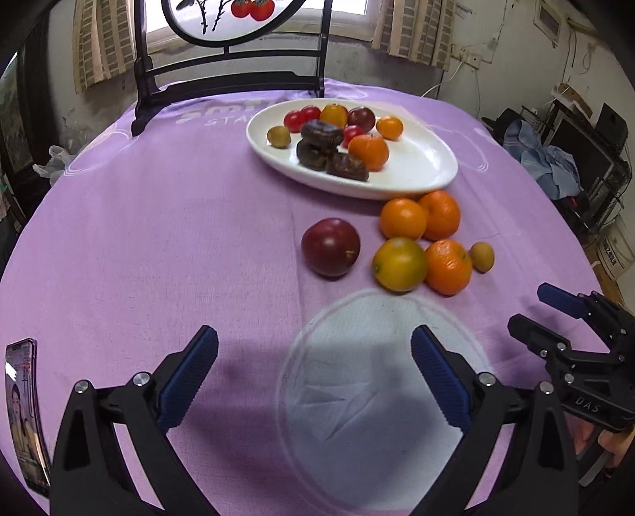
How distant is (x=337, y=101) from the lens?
1.079 ft

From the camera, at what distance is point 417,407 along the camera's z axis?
122 mm

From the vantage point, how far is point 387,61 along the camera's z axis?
762mm

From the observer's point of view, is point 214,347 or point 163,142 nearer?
point 214,347

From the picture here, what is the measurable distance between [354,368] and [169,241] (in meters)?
0.171

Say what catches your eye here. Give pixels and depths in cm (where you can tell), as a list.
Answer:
- phone (24, 413)
- white plate (420, 167): 26.6 cm
- small yellow fruit (482, 257): 18.0 cm
- green-orange citrus (400, 263): 15.1 cm
- dark red plum (330, 246): 15.2 cm

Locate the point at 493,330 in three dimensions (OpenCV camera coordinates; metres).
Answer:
(0.149, 0.057, 0.155)

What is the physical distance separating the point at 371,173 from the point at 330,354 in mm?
188

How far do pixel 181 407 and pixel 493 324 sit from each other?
0.217 m

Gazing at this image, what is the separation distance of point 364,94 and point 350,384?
0.529 meters

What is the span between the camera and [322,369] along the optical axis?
0.135m

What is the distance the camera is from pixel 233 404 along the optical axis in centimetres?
11.7

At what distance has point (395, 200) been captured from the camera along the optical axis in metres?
0.183

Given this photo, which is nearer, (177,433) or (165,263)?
(177,433)

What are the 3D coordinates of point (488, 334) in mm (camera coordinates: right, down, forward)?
(140, 59, 152)

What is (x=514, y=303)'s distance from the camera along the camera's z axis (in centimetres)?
17.2

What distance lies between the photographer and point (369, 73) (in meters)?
0.818

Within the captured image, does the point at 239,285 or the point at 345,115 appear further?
the point at 345,115
